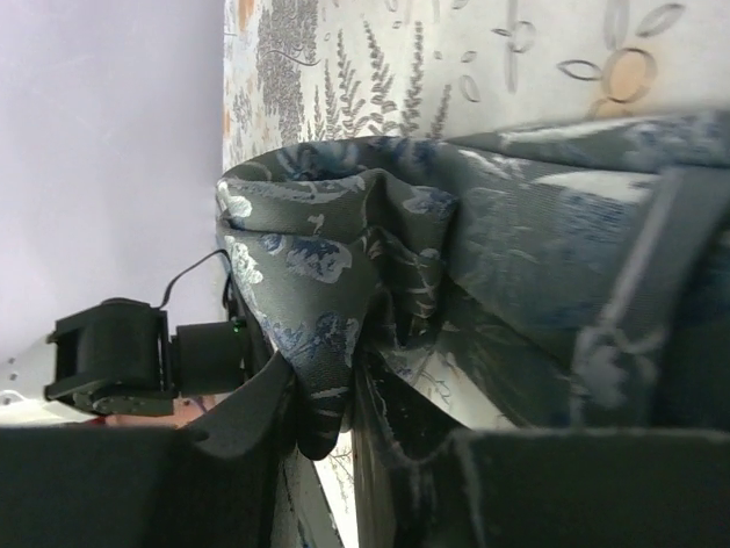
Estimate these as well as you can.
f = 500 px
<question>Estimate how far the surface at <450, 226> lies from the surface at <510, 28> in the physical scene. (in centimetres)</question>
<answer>4.7</answer>
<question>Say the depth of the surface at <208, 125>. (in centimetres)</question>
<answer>62.4</answer>
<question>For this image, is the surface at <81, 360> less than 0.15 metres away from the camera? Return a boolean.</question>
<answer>False</answer>
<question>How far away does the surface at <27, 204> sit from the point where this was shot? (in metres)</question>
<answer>0.585</answer>
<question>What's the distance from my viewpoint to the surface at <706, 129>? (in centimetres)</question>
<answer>7.3</answer>
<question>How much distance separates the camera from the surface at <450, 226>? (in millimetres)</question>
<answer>126</answer>
